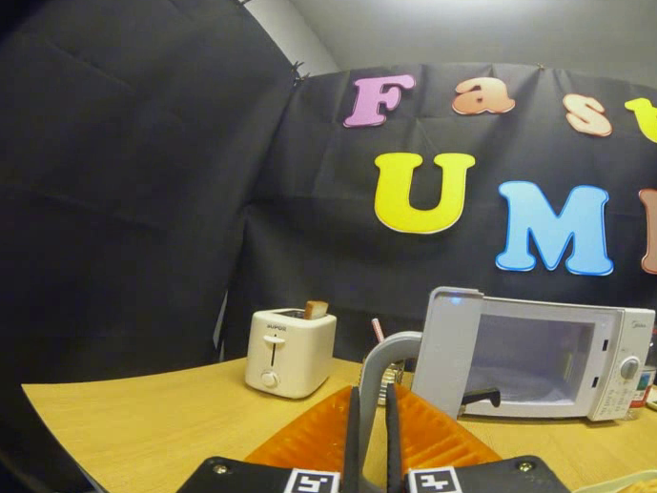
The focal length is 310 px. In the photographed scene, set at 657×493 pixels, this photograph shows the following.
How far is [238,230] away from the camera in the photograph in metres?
1.032

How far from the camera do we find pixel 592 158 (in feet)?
2.149

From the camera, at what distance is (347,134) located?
3.435 feet

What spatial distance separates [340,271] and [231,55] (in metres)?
0.971

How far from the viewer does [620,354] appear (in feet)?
0.926

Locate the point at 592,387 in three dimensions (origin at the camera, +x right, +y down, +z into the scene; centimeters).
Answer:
(39.5, 24.5, 29.9)

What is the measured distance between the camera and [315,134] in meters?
1.095

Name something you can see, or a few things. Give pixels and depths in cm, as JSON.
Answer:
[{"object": "desk", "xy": [156, 424], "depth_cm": 25.6}]

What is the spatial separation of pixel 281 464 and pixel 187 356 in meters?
0.917

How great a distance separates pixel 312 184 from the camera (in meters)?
1.003

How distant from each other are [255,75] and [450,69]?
2.534 feet

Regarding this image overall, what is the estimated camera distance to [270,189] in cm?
105.3

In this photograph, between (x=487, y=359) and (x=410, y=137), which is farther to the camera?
(x=410, y=137)

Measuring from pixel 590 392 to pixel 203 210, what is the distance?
1058 mm

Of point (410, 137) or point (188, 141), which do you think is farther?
point (410, 137)

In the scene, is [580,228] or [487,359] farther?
[580,228]

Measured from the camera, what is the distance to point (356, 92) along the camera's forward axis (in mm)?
1128

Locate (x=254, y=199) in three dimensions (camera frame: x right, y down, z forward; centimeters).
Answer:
(-26.4, -18.9, 106.9)
